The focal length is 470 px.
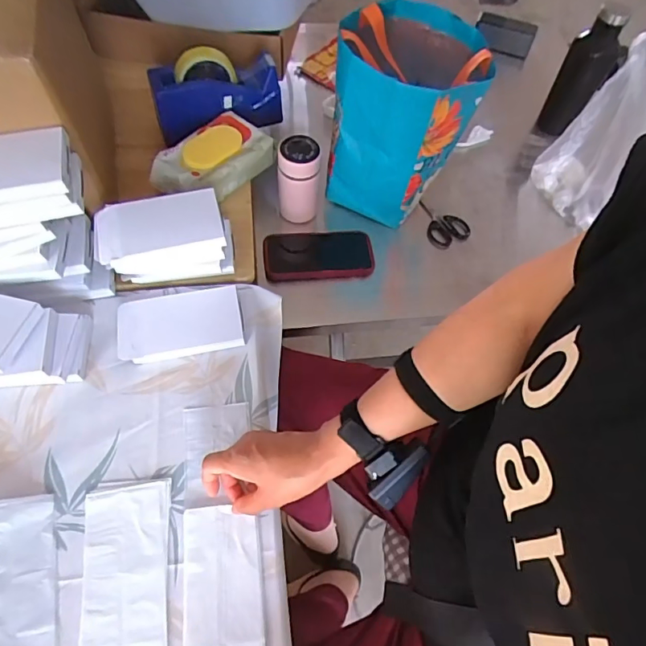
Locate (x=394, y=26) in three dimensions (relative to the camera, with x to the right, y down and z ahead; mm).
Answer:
(107, -447, 713)

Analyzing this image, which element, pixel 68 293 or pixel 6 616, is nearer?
pixel 6 616

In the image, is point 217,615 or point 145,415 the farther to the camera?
point 145,415

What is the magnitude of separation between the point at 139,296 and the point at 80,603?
0.37 m

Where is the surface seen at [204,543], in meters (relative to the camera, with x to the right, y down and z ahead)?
(-0.126, 0.235, 0.504)

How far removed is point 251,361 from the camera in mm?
615

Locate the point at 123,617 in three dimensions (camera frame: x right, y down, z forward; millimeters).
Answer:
(-197, 291, 467)

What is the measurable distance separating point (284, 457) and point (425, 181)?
0.51 m

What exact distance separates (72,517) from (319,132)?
799 millimetres

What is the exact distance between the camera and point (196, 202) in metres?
0.63

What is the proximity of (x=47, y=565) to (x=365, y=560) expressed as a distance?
2.179ft

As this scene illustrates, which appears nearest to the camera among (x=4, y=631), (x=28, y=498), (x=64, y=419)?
(x=4, y=631)

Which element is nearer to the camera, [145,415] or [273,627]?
[273,627]

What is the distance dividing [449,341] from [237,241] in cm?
41.7

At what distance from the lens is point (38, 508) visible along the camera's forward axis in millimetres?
508

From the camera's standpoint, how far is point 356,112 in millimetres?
677

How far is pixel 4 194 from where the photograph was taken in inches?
20.36

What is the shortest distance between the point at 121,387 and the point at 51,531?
0.17 meters

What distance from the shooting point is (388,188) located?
736 millimetres

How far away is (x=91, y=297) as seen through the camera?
0.65 m

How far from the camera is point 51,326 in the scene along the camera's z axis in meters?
0.57

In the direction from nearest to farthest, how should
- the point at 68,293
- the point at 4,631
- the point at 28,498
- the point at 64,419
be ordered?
the point at 4,631 < the point at 28,498 < the point at 64,419 < the point at 68,293

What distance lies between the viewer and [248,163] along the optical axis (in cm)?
73.1
